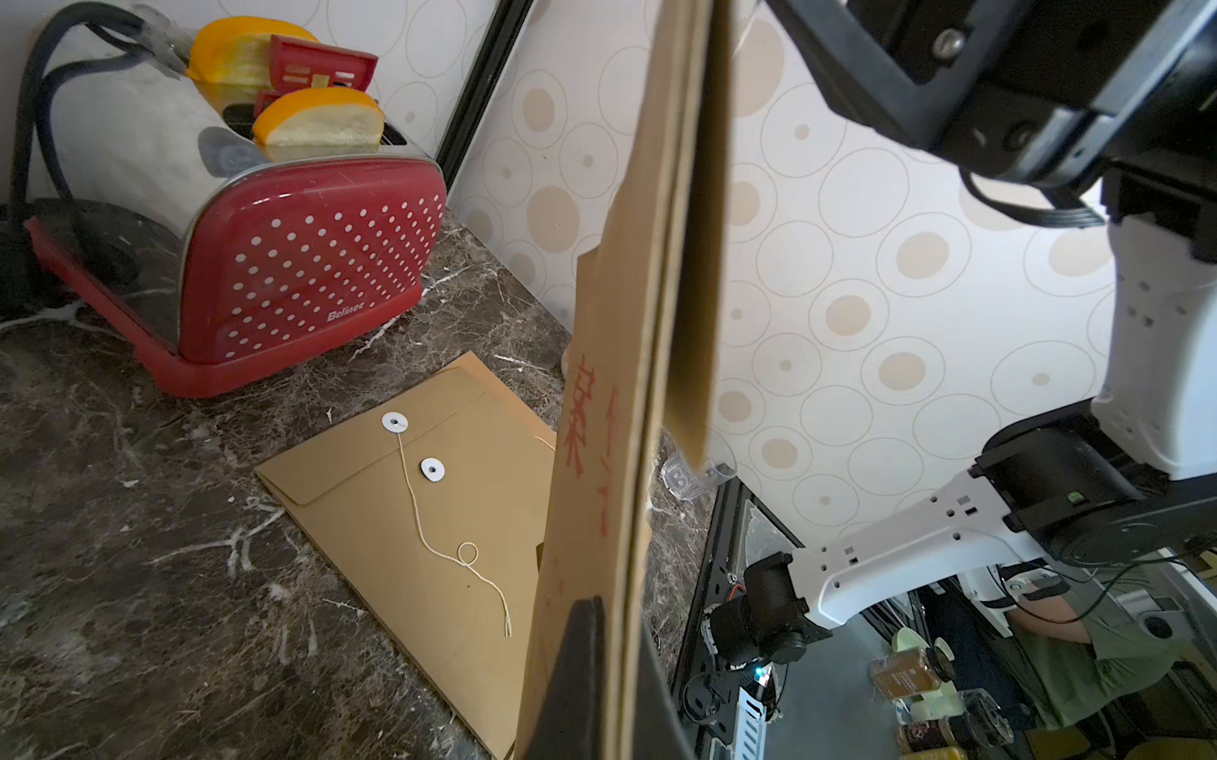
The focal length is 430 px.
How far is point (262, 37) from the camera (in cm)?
29.2
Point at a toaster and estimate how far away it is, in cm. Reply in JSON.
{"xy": [243, 254], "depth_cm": 28.8}
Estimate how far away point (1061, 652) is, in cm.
119.0
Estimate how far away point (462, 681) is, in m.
0.340
